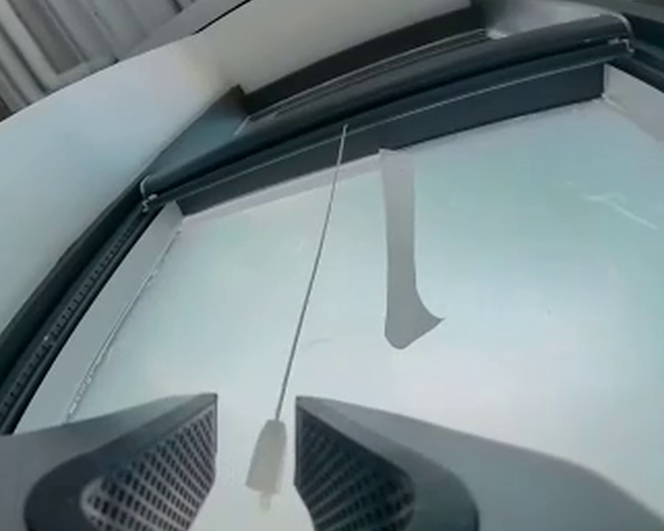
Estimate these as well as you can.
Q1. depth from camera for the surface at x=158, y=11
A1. About 96.1 centimeters.

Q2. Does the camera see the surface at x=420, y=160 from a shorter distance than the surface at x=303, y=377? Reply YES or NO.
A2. NO

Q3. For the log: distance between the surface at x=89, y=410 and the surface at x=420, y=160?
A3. I get 51.5 centimeters.

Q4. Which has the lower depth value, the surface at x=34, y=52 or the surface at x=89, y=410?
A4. The nearer one is the surface at x=89, y=410.

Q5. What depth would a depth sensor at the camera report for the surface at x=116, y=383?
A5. Maybe 30.0 centimeters.

